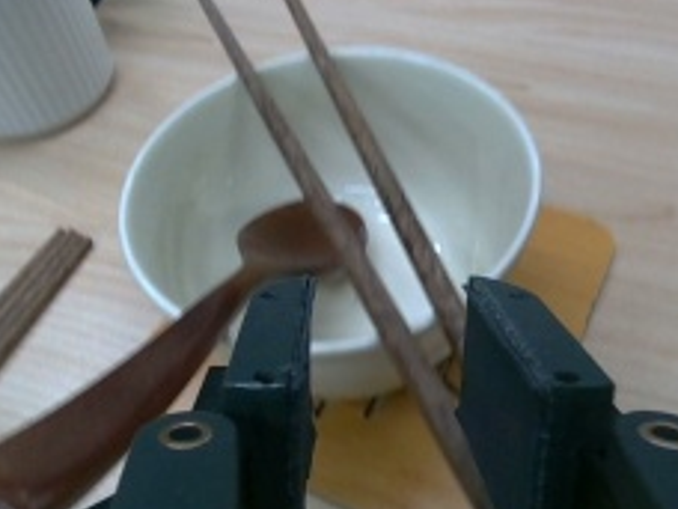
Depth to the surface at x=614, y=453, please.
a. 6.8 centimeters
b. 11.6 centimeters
a
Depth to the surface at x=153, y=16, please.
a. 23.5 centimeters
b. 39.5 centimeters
b
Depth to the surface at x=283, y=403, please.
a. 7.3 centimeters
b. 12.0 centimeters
a
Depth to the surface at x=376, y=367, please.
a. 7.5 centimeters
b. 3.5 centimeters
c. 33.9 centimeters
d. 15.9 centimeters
d
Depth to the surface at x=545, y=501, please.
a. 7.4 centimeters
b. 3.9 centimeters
a
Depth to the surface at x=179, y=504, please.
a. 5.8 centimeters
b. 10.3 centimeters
a
